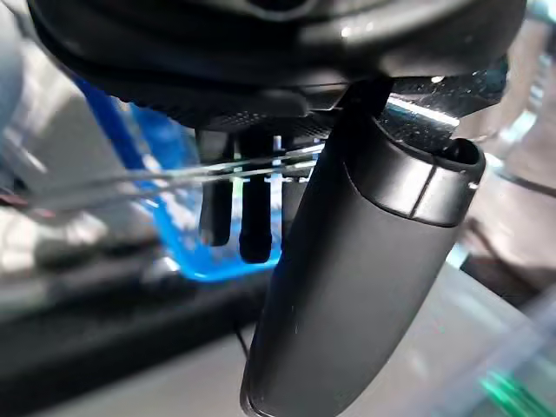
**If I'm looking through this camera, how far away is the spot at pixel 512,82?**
It's about 83.6 cm away.

